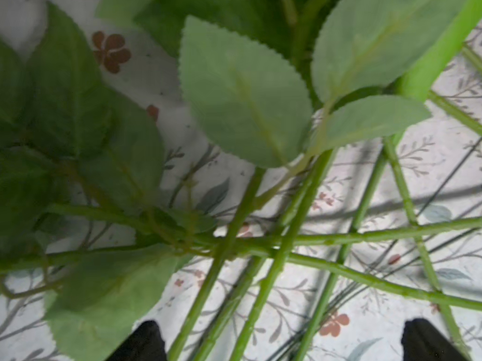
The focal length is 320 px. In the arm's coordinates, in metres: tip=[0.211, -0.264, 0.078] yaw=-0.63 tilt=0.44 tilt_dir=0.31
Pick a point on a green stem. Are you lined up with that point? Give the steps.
Green stem: at (244, 207)
Where the gripper would land: (246, 253)
Offset right in the picture ~ -0.006 m
Offset up in the picture ~ 0.030 m
Picture right, in the arm's axes = (cos(yaw), sin(yaw)) = (cos(-0.63), sin(-0.63)) = (0.808, -0.589)
Picture up, in the arm's axes = (-sin(yaw), cos(yaw)) = (0.589, 0.808)
Move = offset right * picture right + offset up * picture up = -0.006 * (0.808, -0.589) + 0.030 * (0.589, 0.808) = (0.013, 0.028) m
Goal = tip + move = (0.211, -0.264) + (0.013, 0.028) = (0.224, -0.236) m
Length of the move = sqrt(0.013**2 + 0.028**2) = 0.031 m
Lined up (within 0.02 m)? 0.031 >= 0.02, so no
